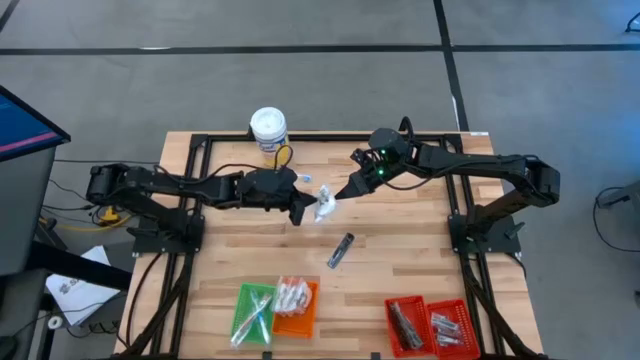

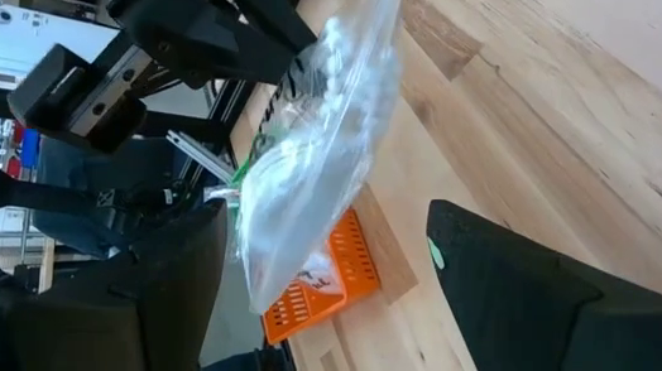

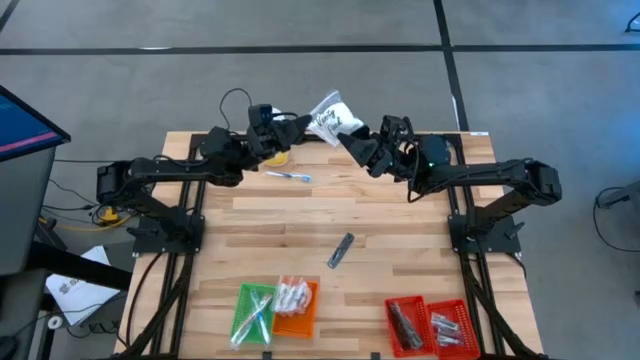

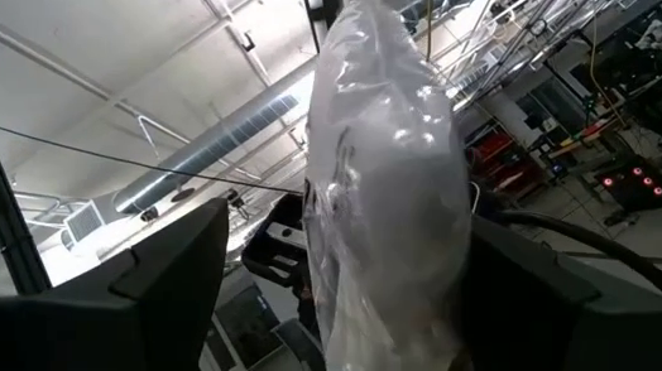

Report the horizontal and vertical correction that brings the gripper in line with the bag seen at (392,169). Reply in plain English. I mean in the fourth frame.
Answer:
Roughly 8 millimeters right and 26 millimeters up.
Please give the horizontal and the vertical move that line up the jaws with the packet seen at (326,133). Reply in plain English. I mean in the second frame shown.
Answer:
Adjust 1 millimeter left and 23 millimeters up.
